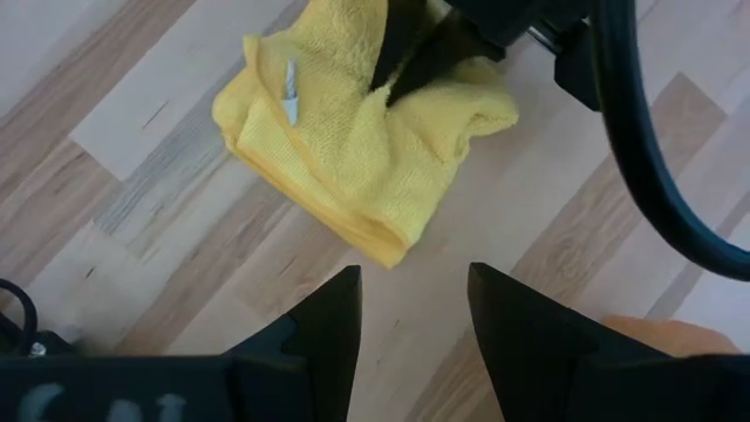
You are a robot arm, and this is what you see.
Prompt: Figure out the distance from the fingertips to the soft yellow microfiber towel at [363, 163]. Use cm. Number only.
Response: 13.2

